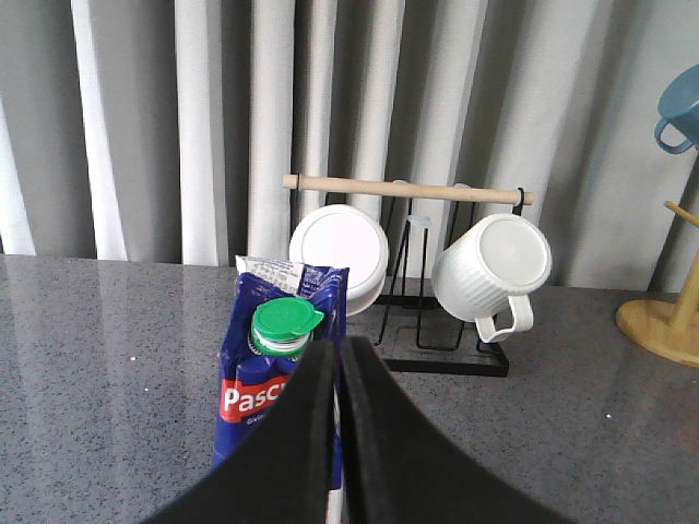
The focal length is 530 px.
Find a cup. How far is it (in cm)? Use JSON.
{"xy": [492, 270], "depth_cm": 45.5}
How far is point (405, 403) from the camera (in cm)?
8.5
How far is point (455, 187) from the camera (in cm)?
56.9
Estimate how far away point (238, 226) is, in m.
0.697
